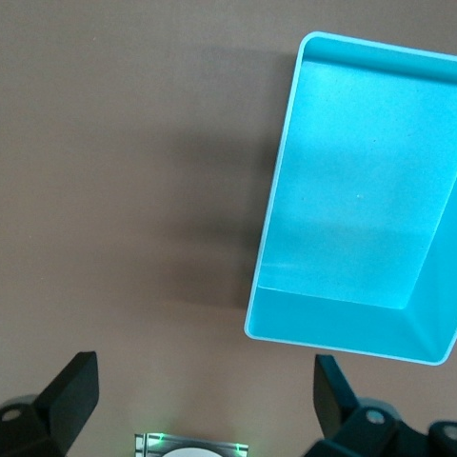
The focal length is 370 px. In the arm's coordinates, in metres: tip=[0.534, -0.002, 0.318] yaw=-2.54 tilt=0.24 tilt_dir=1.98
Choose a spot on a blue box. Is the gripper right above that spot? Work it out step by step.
Blue box: at (406, 166)
Where the gripper would land: (233, 189)
Offset right in the image ≈ 0.211 m
Offset up in the image ≈ 0.031 m
Image right, in the arm's axes = (cos(yaw), sin(yaw)) = (cos(-2.54), sin(-2.54)) = (-0.824, -0.566)
Image up, in the arm's axes = (-sin(yaw), cos(yaw)) = (0.566, -0.824)
Move = offset right × image right + offset up × image up = 0.211 × (-0.824, -0.566) + 0.031 × (0.566, -0.824) = (-0.156, -0.145) m
New position = tip + move = (0.534, -0.002) + (-0.156, -0.145) = (0.378, -0.147) m
Length of the move = √((-0.156)² + (-0.145)²) = 0.213 m
Lined up (within 0.02 m)? 0.213 ≥ 0.02, so no
